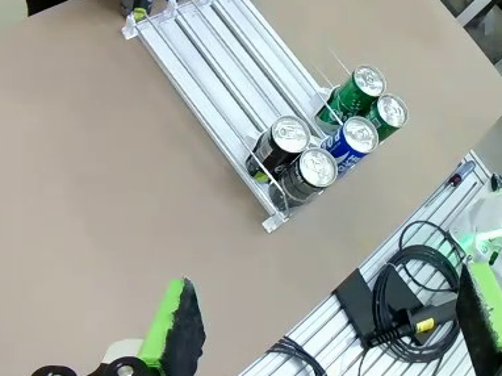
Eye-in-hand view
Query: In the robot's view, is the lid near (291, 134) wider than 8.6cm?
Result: No
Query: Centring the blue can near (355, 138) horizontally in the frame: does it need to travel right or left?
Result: left
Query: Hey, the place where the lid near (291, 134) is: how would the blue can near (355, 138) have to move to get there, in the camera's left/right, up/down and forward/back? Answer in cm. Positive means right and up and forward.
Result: (-8.2, 0.5, -1.7)
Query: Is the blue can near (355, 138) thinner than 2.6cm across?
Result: No
